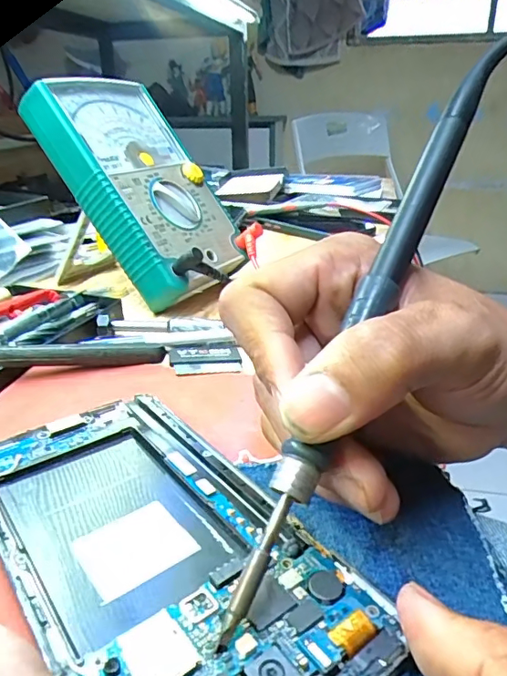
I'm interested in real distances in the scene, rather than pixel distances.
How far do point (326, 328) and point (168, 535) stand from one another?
8.4 centimetres

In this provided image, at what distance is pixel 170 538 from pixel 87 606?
3.1 centimetres

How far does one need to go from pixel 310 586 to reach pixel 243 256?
0.996 ft

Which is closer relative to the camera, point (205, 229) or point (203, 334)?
point (203, 334)

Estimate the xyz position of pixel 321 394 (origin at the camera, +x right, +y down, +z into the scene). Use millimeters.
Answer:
(17, 14, 133)

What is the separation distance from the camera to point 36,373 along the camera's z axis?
0.270 meters

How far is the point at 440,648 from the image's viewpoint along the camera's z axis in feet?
0.367

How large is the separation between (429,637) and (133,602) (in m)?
0.076

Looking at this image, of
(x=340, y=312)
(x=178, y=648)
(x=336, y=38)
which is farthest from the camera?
(x=336, y=38)

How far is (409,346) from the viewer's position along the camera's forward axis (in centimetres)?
12.9

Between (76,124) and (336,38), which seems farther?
(336,38)

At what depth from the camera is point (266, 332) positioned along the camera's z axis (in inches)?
6.09

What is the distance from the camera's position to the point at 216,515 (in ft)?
0.553

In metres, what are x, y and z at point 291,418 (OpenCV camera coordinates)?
(0.010, 0.021, 0.134)

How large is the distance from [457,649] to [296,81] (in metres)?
2.561

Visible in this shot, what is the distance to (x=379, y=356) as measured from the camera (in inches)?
5.02

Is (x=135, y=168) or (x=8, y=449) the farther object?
(x=135, y=168)

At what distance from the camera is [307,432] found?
13.4cm

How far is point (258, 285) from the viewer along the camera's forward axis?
16.2 centimetres

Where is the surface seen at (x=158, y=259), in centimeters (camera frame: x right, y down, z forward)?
(-6.3, -5.2, 34.4)

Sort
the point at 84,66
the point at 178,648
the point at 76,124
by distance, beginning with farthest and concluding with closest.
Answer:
1. the point at 84,66
2. the point at 76,124
3. the point at 178,648

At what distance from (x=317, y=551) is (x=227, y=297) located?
81mm

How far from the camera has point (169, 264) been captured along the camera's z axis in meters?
0.348
